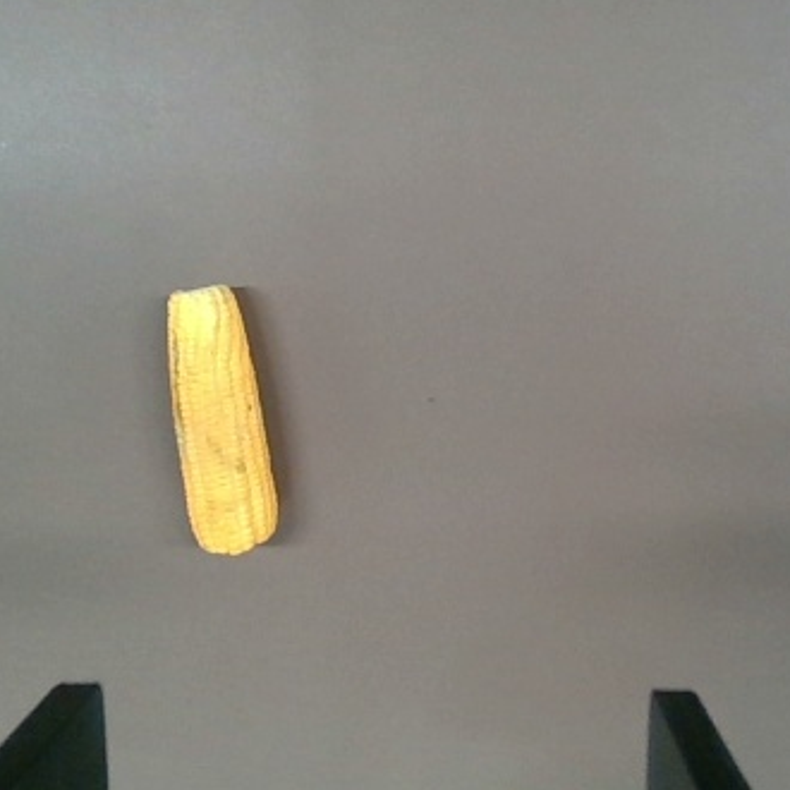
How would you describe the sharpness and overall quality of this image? The image is somewhat soft and slightly grainy, although the main object remains clearly recognisable.
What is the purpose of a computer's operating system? An operating system manages a computer's hardware and provides services that allow other programs to run.
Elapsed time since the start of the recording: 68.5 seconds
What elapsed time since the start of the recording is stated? 68.5 seconds
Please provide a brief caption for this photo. Yellow corn cob on a grey surface
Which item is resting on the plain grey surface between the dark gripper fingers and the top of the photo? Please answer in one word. Corn
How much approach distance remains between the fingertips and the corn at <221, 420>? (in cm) ~36.1 centimetres
